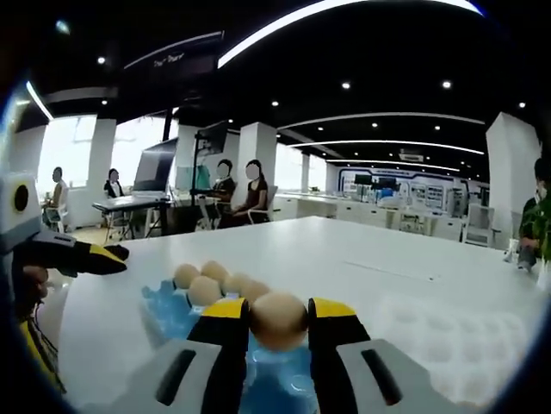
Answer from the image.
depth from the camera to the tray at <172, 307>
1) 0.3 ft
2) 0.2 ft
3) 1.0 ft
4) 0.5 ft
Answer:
4)
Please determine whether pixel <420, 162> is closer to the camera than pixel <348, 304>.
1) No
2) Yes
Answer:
1)
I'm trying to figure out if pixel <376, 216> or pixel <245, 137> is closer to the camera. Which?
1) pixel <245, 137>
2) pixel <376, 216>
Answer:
2)
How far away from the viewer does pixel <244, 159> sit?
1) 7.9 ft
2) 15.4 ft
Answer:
2)
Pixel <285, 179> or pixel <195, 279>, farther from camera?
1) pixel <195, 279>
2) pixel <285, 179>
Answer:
2)
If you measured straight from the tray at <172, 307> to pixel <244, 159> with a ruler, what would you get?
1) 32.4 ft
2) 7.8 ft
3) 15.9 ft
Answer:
3)
